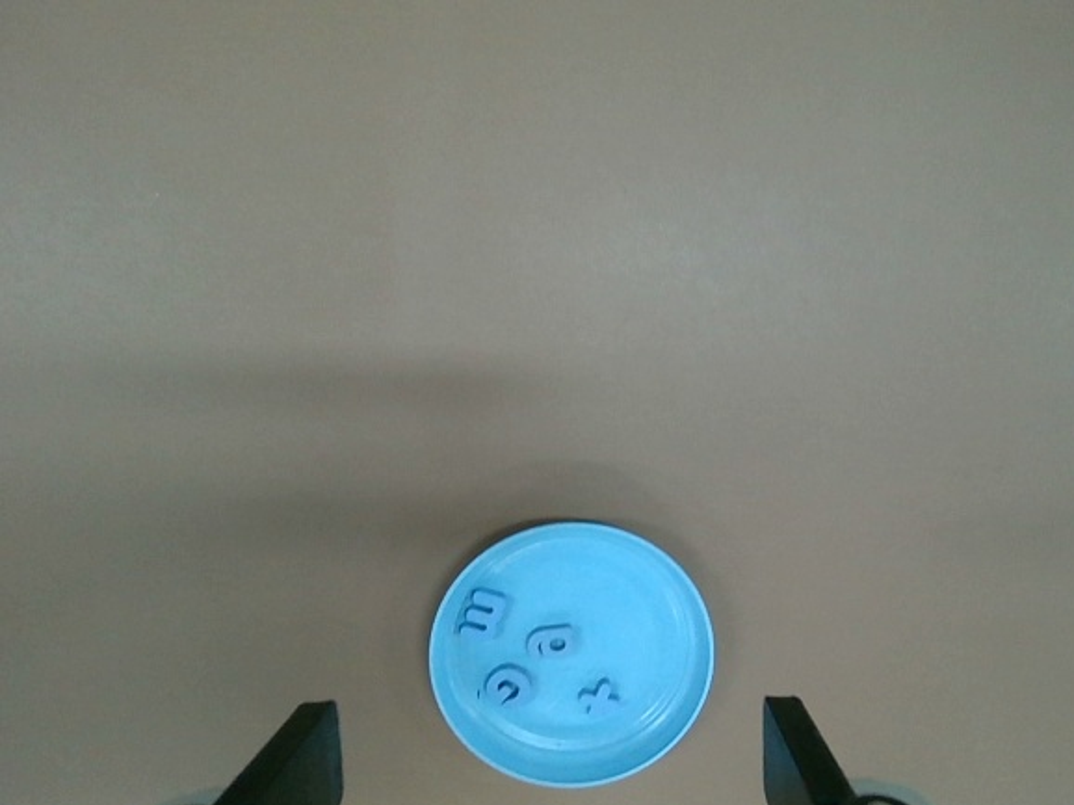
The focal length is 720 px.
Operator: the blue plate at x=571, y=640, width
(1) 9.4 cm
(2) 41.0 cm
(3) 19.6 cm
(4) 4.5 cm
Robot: 3
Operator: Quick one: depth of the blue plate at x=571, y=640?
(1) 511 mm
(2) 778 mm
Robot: 1
